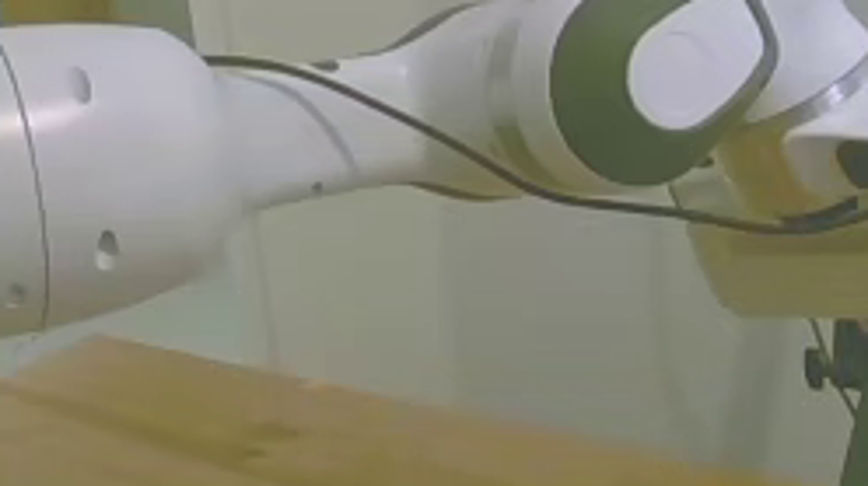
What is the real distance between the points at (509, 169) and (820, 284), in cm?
18.1
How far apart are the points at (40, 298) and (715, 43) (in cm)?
28.4
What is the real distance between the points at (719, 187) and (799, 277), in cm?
5.9
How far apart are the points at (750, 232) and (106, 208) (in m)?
0.372
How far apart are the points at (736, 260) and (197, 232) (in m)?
0.342
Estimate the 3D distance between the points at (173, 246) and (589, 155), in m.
0.179
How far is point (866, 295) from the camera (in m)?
0.645
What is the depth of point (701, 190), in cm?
70.5
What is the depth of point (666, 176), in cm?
56.1
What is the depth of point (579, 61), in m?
0.542
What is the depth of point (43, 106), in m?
0.451
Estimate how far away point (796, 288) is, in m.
0.681
